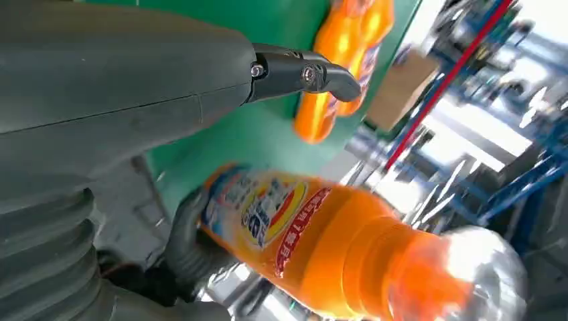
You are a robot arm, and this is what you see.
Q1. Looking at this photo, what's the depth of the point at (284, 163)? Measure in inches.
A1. 29.6

